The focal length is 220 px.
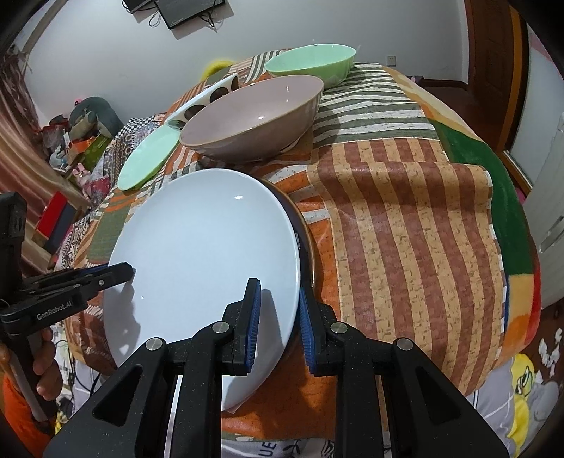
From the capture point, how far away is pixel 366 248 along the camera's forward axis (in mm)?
141

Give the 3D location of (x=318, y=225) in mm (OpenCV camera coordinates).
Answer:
(31, -7, 158)

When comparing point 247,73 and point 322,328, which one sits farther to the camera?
point 247,73

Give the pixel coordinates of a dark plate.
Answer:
[302, 242]

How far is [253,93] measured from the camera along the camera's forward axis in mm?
232

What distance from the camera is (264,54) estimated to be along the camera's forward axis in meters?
0.564

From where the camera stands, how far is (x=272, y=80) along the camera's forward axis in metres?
0.221

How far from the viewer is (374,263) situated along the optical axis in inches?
5.24

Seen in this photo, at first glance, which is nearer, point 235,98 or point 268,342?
point 268,342

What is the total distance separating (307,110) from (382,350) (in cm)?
16.5

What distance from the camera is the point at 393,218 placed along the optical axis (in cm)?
14.1

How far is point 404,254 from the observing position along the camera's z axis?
0.127 meters

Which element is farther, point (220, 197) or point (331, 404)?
point (220, 197)

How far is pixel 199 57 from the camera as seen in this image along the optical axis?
1029 mm

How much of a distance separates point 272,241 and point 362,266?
6.2 cm

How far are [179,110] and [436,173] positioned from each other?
0.990 ft

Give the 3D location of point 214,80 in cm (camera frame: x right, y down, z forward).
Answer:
(-21.9, -55.0, 61.3)

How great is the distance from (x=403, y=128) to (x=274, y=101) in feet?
0.487
